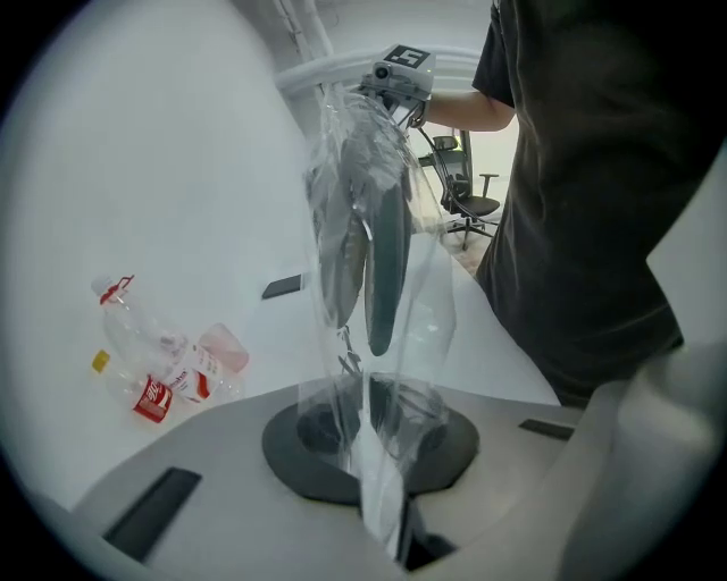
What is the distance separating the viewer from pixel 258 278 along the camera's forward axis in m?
0.513

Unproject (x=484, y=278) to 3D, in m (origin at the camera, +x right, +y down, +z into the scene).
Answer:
(0.233, -0.023, 0.294)

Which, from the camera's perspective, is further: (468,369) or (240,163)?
(240,163)

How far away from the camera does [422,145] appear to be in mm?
1866

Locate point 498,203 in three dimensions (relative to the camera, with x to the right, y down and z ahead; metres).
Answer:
(1.526, -0.995, 1.547)

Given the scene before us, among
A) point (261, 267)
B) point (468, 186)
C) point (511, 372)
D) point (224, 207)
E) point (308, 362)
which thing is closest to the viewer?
point (511, 372)

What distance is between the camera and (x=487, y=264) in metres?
0.281

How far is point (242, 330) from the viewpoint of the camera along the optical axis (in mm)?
394

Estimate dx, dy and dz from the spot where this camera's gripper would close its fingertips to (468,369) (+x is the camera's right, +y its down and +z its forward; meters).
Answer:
(0.139, 0.059, 0.099)

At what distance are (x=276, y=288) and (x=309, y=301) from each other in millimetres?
163

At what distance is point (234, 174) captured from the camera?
16.90 inches

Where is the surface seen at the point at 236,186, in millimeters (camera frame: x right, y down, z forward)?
(-428, -348, 443)

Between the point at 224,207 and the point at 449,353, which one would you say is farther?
the point at 224,207

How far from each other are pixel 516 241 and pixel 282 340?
1.489 ft

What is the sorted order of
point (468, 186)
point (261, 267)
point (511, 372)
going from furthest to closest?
point (468, 186)
point (261, 267)
point (511, 372)

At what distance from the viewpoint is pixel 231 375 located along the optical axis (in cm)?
27.0

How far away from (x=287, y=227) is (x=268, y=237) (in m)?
0.229

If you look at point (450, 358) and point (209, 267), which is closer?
point (450, 358)

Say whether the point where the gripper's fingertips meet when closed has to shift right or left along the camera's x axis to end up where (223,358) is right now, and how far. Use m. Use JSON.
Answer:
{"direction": "left", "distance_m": 0.294}

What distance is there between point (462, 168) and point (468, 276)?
243.4 cm

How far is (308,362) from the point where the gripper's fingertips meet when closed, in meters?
0.236

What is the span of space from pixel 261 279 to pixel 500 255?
2.088ft

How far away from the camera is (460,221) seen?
79.60 inches

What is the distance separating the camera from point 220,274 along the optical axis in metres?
0.356

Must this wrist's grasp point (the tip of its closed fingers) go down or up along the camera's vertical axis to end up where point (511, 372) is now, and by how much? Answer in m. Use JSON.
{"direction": "down", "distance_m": 0.064}

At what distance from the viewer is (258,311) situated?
1.511 ft

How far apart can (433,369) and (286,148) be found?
1462mm
